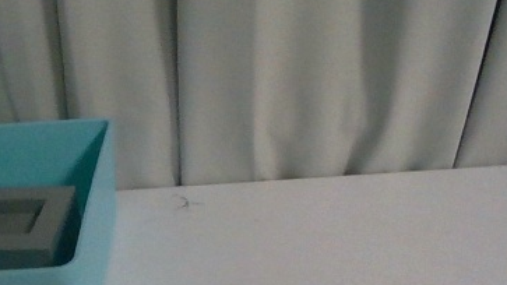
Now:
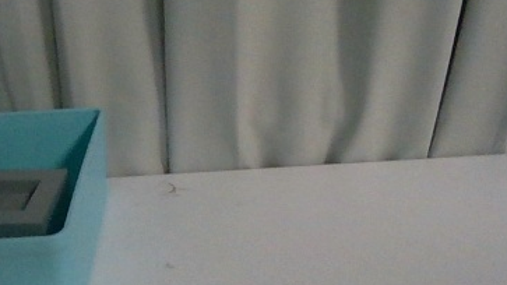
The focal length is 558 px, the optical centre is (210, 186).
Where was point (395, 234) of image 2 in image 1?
[426, 252]
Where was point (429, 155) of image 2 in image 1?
[455, 165]
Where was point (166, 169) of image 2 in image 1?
[178, 181]
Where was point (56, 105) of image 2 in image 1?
[61, 111]
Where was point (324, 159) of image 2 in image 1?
[345, 170]
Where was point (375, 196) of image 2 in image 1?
[400, 210]
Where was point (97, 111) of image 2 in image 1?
[105, 121]
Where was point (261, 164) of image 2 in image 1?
[279, 175]
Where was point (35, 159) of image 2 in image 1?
[40, 173]
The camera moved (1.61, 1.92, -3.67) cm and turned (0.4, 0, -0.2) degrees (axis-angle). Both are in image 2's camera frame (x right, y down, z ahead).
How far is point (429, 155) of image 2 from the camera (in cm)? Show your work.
Same point in image 1: (455, 165)
Lens distortion: small
With the camera's turn undone = (455, 165) rotated by (-0.4, 0, 0.2) degrees = (455, 170)
Shift in x = 455 - 429 = 26 px
Pixels from centre = 455 - 210 = 245 px
Depth = (focal length × move right - pixels from centre × move ahead) / shift = (558 × 1.61 - 245 × (-3.67)) / 26 = (898.38 - (-899.15)) / 26 = 1797.53 / 26 = 69.1 cm
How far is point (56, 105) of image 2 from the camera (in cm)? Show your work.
Same point in image 1: (61, 111)
Lens distortion: small
With the camera's turn undone = (61, 111) rotated by (-0.4, 0, 0.2) degrees = (61, 114)
Shift in y = 114 - 105 = 9 px, too small to triangulate
Estimated depth ≈ 62.3 cm
